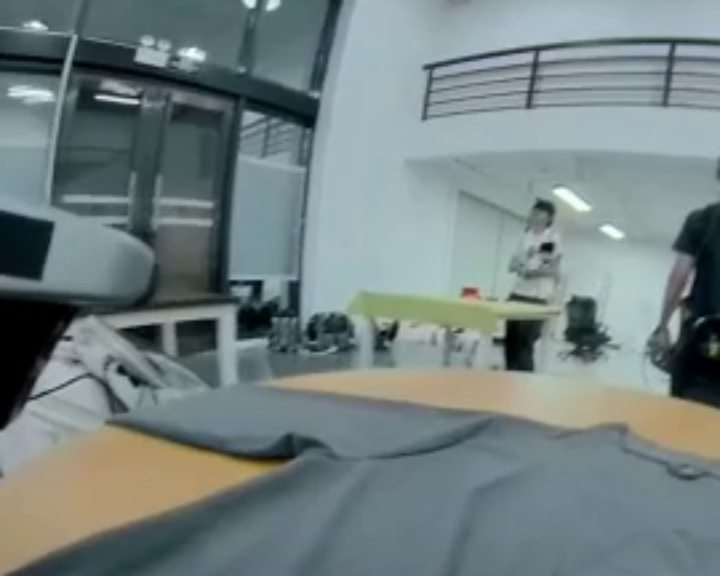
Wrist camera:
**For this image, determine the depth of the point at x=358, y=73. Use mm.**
Estimated at 4899 mm.

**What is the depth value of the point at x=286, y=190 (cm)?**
Looks like 500.8 cm.

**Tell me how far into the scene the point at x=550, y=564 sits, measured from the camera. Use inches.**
I'd estimate 6.6 in.

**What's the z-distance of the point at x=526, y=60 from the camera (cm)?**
Estimated at 444.6 cm.

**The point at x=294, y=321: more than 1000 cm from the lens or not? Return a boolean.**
false

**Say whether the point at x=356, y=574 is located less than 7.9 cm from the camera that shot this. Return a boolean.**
false

